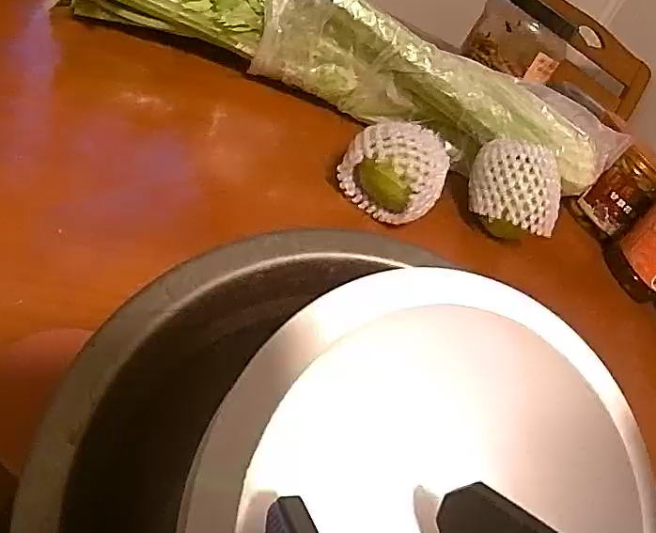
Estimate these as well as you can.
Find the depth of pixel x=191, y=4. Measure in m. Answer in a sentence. The depth of pixel x=191, y=4 is 0.327 m.
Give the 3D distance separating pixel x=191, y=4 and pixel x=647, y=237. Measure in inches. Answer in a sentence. Going straight from pixel x=191, y=4 to pixel x=647, y=237 covers 15.5 in.
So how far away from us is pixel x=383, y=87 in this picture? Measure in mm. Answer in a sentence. The estimated depth of pixel x=383, y=87 from the camera is 367 mm.
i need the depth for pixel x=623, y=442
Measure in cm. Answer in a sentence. From the viewpoint of this photo, pixel x=623, y=442 is 11.9 cm away.
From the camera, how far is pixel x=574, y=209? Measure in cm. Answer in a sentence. The z-distance from the camera to pixel x=574, y=209 is 50.7 cm.
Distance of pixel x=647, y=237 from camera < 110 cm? yes
